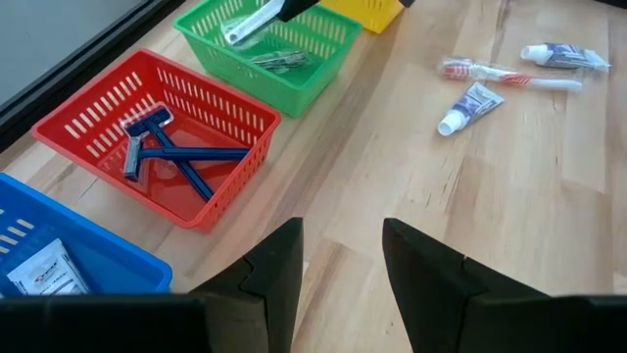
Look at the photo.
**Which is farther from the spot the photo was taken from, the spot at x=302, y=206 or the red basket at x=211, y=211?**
The spot at x=302, y=206

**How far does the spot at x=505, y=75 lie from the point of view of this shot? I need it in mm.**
~366 mm

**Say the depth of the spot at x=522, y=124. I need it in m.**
~0.338 m

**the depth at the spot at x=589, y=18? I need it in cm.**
~44.4 cm

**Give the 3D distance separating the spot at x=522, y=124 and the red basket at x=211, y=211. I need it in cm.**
~32.7 cm

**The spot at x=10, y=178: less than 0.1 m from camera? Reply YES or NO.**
NO

